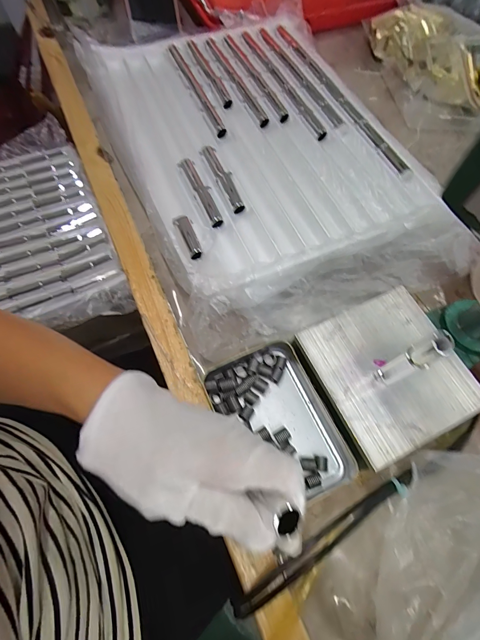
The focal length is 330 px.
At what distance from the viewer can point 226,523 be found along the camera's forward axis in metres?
0.17

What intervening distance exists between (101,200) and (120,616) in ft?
1.35

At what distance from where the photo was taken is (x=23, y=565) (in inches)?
10.05

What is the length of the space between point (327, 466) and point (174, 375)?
0.16 m

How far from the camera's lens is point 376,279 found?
352 millimetres

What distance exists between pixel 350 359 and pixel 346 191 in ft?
0.70

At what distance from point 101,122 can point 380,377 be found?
48.4 cm

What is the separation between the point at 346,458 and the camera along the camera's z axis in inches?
11.42

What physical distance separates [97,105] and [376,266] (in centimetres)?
44.2

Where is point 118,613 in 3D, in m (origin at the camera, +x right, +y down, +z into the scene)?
(-0.113, 0.274, 0.303)

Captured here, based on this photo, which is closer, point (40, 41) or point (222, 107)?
point (222, 107)

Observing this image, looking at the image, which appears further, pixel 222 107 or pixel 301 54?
pixel 301 54

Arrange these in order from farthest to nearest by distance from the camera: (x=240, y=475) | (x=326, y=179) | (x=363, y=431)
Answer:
1. (x=326, y=179)
2. (x=363, y=431)
3. (x=240, y=475)

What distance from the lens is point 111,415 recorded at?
0.606 feet

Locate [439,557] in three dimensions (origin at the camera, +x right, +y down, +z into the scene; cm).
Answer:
(15.4, 18.3, 25.1)

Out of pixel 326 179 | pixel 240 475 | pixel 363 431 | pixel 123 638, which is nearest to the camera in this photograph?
pixel 240 475

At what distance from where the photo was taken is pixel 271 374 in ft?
1.02

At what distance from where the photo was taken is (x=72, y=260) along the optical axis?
520 millimetres

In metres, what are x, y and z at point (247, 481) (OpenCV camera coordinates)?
(0.004, 0.086, 0.173)

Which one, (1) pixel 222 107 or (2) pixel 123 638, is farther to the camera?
(1) pixel 222 107

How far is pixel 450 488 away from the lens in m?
0.28

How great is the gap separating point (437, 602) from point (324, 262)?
0.965 ft

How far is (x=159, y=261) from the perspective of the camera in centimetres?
37.2
